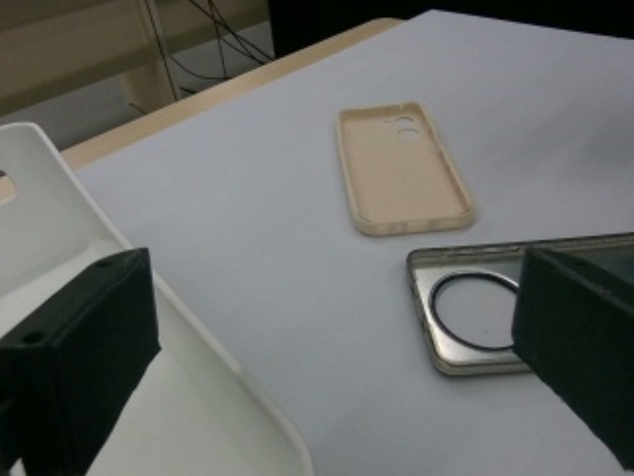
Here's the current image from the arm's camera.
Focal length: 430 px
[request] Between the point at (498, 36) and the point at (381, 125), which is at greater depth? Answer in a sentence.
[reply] The farther one is the point at (498, 36).
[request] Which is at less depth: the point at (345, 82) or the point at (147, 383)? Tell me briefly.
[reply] Going with the point at (147, 383).
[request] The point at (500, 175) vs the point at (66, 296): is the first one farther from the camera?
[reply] Yes.
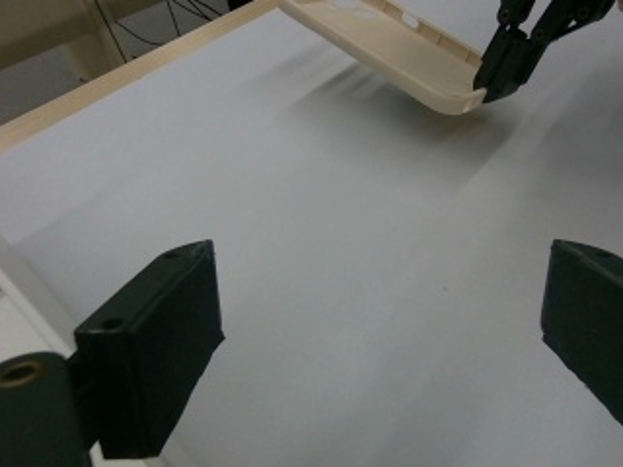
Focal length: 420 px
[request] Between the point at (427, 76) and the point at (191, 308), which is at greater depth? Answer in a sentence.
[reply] The farther one is the point at (427, 76).
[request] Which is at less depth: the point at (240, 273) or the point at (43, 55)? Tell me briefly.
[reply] Going with the point at (240, 273).
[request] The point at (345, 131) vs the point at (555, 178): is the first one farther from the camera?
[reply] Yes.
